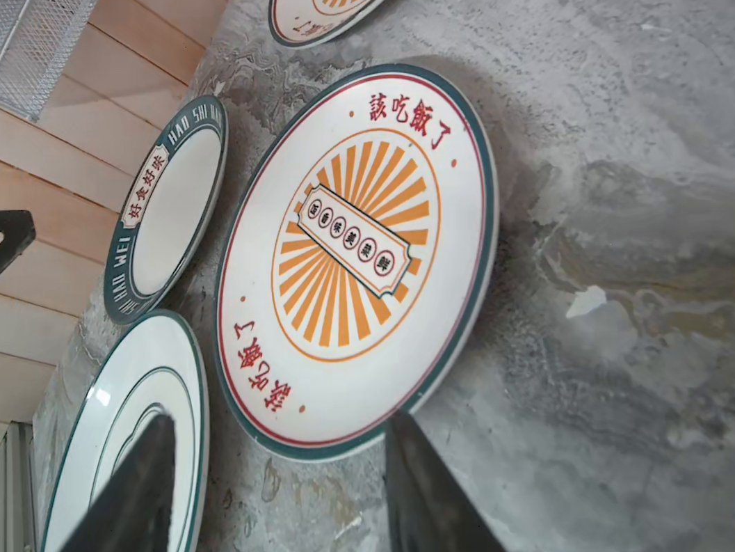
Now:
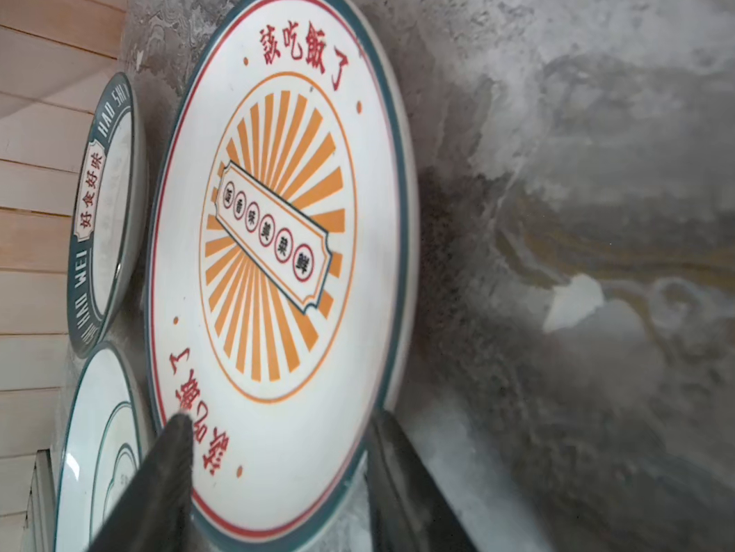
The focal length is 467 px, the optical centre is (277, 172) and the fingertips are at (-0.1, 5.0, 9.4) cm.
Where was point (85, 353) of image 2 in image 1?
[127, 320]
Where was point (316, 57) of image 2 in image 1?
[419, 124]
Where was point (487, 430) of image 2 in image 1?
[518, 377]
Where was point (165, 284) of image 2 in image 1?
[236, 270]
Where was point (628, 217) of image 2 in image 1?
[627, 255]
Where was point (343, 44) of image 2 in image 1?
[449, 120]
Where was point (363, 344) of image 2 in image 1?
[434, 322]
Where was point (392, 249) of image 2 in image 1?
[470, 260]
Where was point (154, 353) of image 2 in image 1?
[220, 322]
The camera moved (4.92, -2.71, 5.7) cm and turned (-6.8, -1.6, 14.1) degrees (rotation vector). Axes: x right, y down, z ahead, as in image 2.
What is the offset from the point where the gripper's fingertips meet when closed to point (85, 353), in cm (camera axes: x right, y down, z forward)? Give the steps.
In image 1: (127, 320)
Lens distortion: small
Corrected for the turn = (127, 320) rotated by (6.8, 1.6, -14.1) degrees = (178, 289)
Parallax in x = 178 − 85 = 93 px
Pixels from centre = 178 − 277 = -99 px
Depth = (focal length × move right − pixels from centre × move ahead) / parallax = (467 × 4.92 − (-99) × 5.7) / 93 = (2297.64 − (-564.3)) / 93 = 2861.94 / 93 = 30.8 cm
Right of the camera ≈ -12.7 cm
Down from the camera ≈ 11.2 cm
From the fingertips = (right, down, depth) − fingertips = (-12.7, 11.2, 30.8) − (-0.1, 5.0, 9.4) = (-12.6, 6.2, 21.4) cm
Is that point where the fingertips would close? no
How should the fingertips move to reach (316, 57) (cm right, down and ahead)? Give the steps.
In image 1: (419, 124)
Lens distortion: small
Corrected for the turn = (419, 124) rotated by (6.8, 1.6, -14.1) degrees = (413, 31)
Parallax in x = 413 − 316 = 97 px
Pixels from centre = 413 − 277 = 136 px
Depth = (focal length × move right − pixels from centre × move ahead) / parallax = (467 × 4.92 − 136 × 5.7) / 97 = (2297.64 − 775.2) / 97 = 1522.44 / 97 = 15.7 cm
Right of the camera ≈ 1.3 cm
Down from the camera ≈ -3.6 cm
From the fingertips = (right, down, depth) − fingertips = (1.3, -3.6, 15.7) − (-0.1, 5.0, 9.4) = (1.4, -8.6, 6.3) cm
Is that point where the fingertips would close? no
